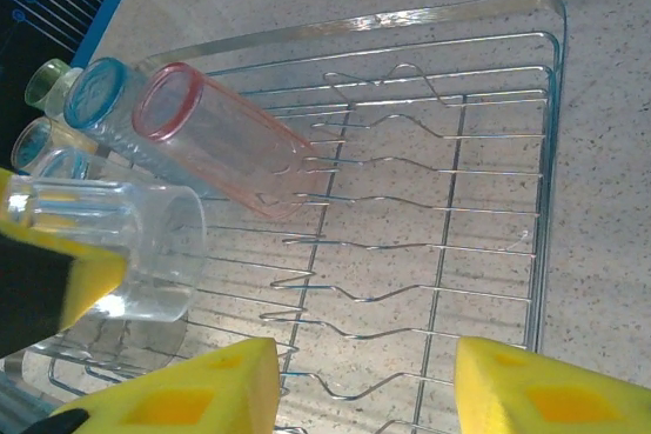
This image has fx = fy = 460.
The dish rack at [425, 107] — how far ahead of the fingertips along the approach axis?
34.3 cm.

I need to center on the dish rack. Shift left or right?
Right.

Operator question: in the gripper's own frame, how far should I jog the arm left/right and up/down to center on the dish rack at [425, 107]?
Right 5.8 cm / down 4.7 cm.

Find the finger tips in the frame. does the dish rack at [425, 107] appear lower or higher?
Higher.

